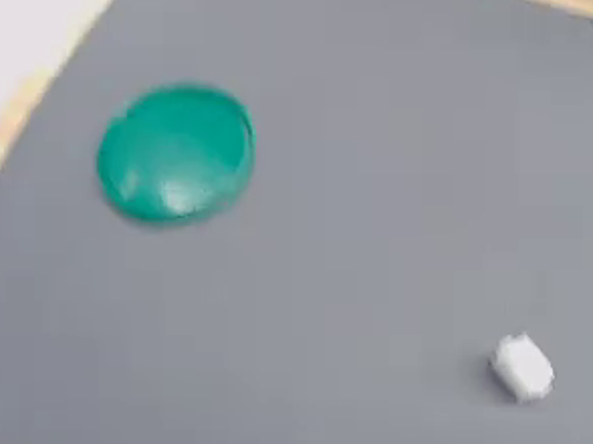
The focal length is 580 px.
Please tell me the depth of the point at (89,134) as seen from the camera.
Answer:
30.6 cm
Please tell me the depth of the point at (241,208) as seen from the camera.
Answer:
27.6 cm
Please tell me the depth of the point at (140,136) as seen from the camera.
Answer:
29.9 cm
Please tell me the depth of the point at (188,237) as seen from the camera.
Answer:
27.0 cm
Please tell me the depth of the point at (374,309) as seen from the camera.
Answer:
24.7 cm
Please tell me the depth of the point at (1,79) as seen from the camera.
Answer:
31.6 cm
